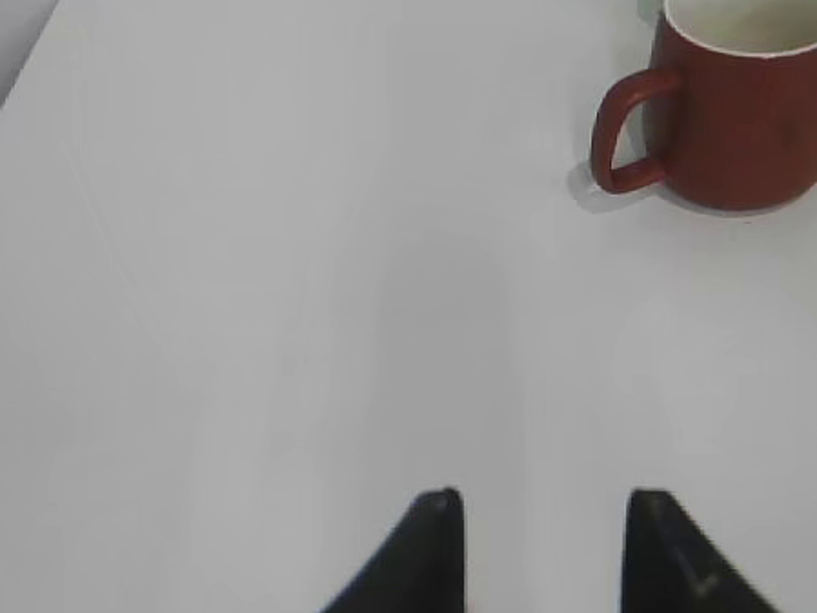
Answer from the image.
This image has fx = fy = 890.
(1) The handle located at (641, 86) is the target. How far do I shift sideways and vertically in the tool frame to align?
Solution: 4.5 cm right / 3.3 cm up
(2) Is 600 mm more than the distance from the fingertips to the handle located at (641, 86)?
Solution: Yes
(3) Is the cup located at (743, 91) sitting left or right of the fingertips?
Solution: Right
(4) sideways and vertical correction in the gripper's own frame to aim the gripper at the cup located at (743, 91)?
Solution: 8.4 cm right / 3.1 cm up
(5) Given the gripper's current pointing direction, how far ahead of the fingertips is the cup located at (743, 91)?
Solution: 26.2 cm
